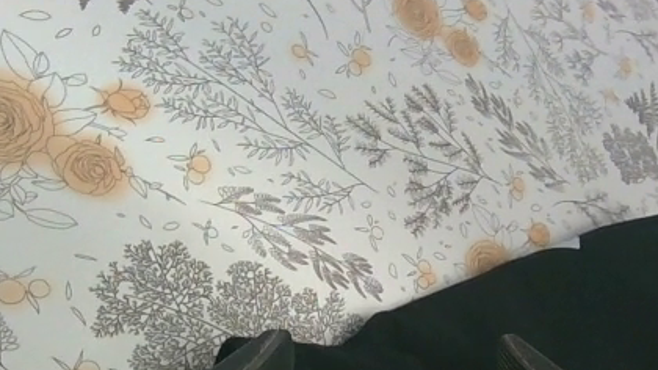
Turning the picture 90 degrees anticlockwise into portrait, which half would hold the floral cloth located at (213, 115), the bottom or top? Answer in JSON.
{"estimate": "bottom"}
Turn this picture through a half turn: is the floral cloth located at (213, 115) then on the left or right of it? Answer in JSON.
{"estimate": "right"}
